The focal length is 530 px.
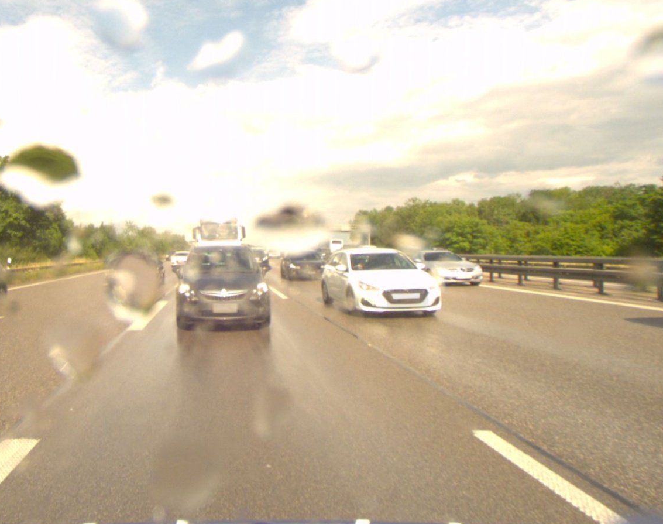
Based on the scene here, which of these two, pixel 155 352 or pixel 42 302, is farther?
pixel 42 302

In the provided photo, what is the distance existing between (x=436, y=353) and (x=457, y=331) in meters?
2.27

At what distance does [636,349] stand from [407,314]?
4419 millimetres

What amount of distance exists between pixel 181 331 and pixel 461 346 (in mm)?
4920

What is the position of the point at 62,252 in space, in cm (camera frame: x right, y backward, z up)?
(-2411, -4332, 82)

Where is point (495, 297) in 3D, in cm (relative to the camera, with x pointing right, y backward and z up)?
(438, -1744, -101)

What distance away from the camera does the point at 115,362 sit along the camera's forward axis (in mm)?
7317

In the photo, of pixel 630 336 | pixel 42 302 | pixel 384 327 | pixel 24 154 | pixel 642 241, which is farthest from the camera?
pixel 642 241

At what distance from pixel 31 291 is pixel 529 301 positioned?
1776cm

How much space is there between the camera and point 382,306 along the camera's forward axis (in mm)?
12045

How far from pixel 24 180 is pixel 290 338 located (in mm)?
33150

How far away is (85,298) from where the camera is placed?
667 inches

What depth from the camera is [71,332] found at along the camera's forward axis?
1003cm

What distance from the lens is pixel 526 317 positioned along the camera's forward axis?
13023mm

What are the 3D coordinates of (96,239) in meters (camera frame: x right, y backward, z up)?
(-24.98, -52.16, 2.36)

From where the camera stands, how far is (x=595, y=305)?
598 inches

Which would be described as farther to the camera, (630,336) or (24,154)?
(24,154)

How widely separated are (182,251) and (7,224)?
17752 millimetres

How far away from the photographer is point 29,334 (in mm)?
9674

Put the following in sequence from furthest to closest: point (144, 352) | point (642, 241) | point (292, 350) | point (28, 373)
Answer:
point (642, 241) > point (292, 350) > point (144, 352) > point (28, 373)

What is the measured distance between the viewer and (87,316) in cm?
1239

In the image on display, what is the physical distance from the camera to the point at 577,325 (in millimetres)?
11747

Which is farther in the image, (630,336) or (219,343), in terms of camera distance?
(630,336)
